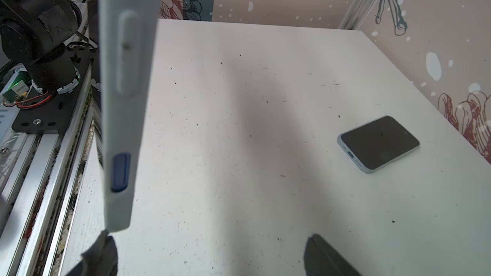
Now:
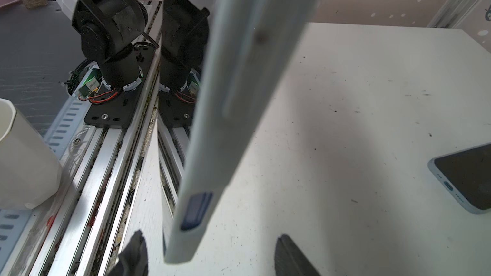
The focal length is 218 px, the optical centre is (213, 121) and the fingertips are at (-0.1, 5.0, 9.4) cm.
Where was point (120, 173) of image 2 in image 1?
[59, 180]
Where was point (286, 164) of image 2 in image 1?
[226, 151]
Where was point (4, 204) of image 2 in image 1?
out of view
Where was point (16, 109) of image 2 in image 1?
out of view
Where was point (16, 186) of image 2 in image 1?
out of view
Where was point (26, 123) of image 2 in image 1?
out of view
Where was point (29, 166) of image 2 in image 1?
out of view
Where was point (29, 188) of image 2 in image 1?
out of view
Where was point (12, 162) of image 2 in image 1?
out of view
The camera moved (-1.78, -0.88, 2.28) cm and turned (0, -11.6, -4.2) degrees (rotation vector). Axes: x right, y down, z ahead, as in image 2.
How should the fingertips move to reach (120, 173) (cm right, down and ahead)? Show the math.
Same point in image 1: (59, 180)
Lens distortion: small
With the camera's turn undone = (59, 180) rotated by (0, 11.6, 4.2) degrees = (114, 165)
Parallax in y = 165 - 173 = -8 px, too small to triangulate
Estimated depth: about 30.1 cm
Right of the camera: about -12.9 cm
Down from the camera: about 6.8 cm
Offset = (right, down, depth) - fingertips = (-12.9, 6.8, 30.1) - (-0.1, 5.0, 9.4) = (-12.8, 1.8, 20.7) cm
Would the fingertips close on that exact spot? no
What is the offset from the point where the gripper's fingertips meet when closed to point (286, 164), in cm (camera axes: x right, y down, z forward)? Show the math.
Same point in image 1: (226, 151)
Lens distortion: small
With the camera's turn undone = (226, 151) rotated by (0, 11.6, 4.2) degrees = (269, 155)
Parallax in x = 269 - 286 = -17 px
Pixels from centre = 269 - 213 = 56 px
Depth = (focal length * move right - pixels from centre * move ahead) / parallax = (218 * (-1.78) - 56 * 2.28) / (-17) = (-388.04 - 127.68) / (-17) = -515.72 / (-17) = 30.3 cm
Right of the camera: about 10.2 cm
Down from the camera: about 5.7 cm
Offset = (right, down, depth) - fingertips = (10.2, 5.7, 30.3) - (-0.1, 5.0, 9.4) = (10.3, 0.7, 20.9) cm
Would the fingertips close on that exact spot? no
